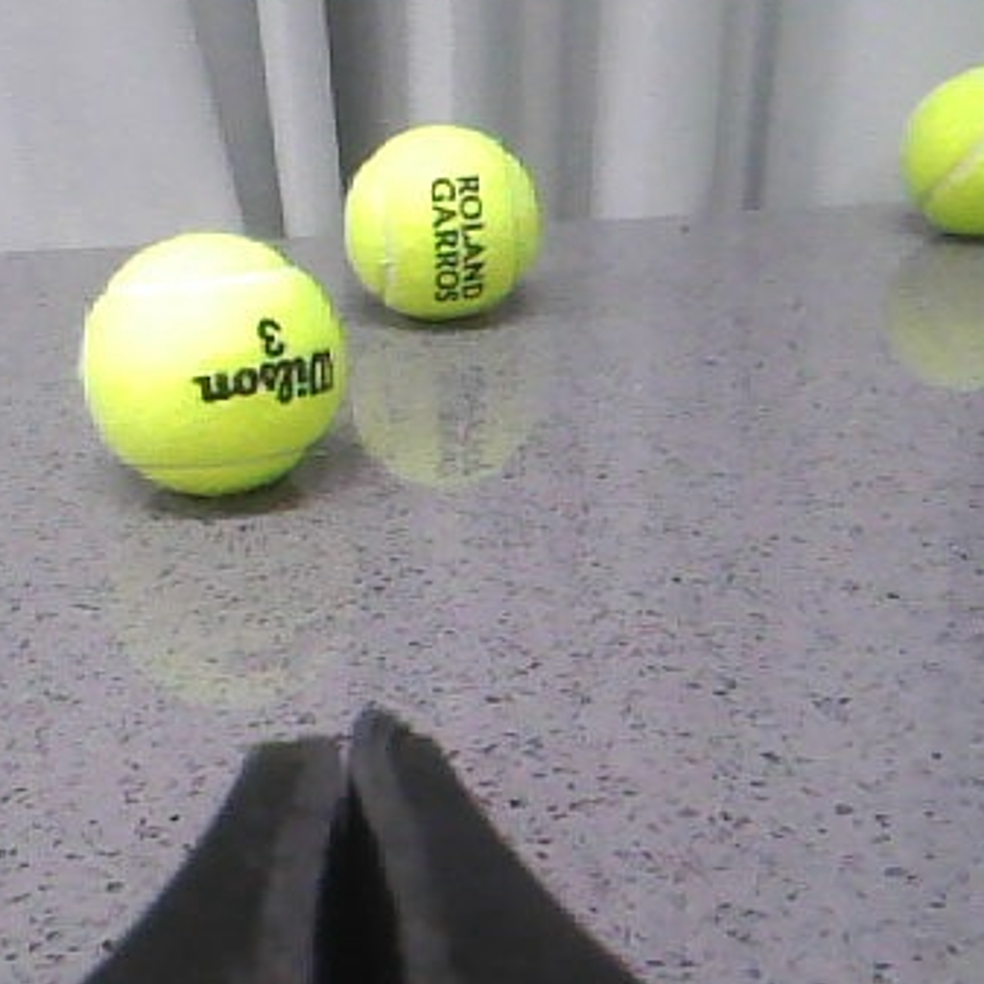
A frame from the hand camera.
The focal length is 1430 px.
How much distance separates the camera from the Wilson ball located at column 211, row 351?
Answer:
Roughly 13.6 inches.
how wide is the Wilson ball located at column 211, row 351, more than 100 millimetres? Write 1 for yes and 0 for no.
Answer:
0
